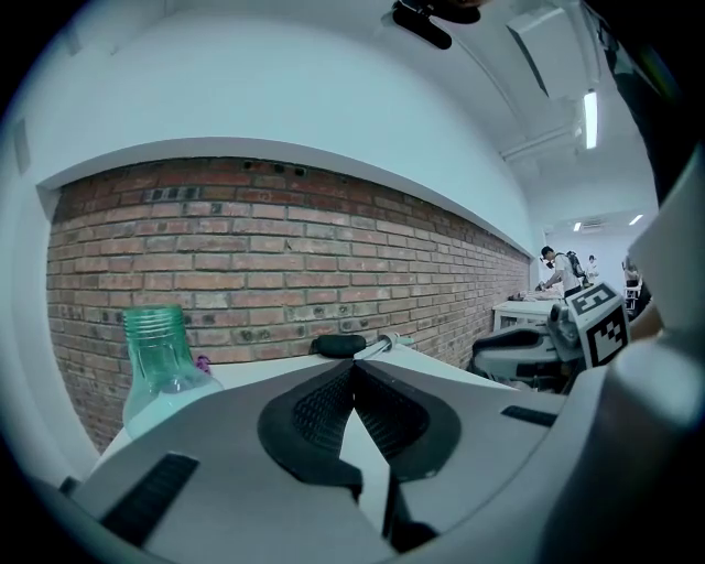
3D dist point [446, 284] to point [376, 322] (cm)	53.9
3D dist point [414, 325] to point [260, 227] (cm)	78.4
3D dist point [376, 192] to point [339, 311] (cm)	54.3
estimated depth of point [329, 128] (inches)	17.7
